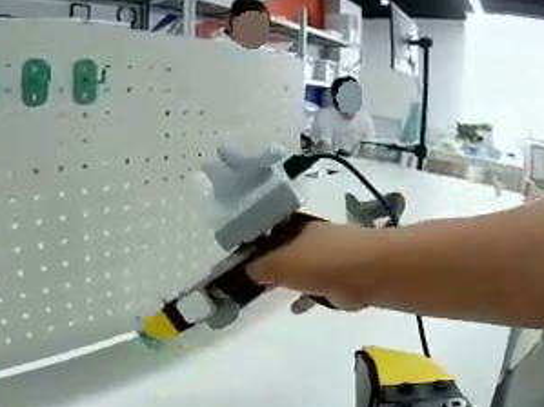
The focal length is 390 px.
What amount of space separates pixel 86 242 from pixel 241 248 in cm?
20.0

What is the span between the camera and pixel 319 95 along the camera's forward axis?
4577 mm

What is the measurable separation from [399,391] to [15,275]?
0.360 m

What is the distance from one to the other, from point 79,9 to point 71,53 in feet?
8.939

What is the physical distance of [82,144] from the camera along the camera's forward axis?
340 mm

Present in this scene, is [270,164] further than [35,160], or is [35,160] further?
[35,160]

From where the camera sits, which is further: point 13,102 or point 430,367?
point 13,102

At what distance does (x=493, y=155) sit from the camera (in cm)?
337.0

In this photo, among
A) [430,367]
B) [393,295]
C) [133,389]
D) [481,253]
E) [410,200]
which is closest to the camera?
[430,367]

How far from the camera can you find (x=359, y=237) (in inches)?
10.02

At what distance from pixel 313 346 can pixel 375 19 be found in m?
5.984

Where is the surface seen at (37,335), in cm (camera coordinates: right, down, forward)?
(-24.5, 15.1, 34.5)

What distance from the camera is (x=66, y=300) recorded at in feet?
1.199

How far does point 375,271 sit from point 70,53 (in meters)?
0.318

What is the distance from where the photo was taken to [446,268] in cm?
22.4

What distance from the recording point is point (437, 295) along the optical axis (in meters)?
0.227

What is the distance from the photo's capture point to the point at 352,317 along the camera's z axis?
570mm

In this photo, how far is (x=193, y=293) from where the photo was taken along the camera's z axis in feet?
0.899

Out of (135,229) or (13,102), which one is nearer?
(13,102)

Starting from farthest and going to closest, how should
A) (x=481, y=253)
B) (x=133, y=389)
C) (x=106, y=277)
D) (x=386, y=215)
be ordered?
(x=386, y=215)
(x=106, y=277)
(x=133, y=389)
(x=481, y=253)

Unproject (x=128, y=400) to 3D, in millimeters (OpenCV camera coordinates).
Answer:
(-136, 210, 344)

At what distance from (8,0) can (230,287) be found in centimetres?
276.7

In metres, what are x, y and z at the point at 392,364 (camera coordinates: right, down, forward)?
(0.038, 0.046, 0.103)
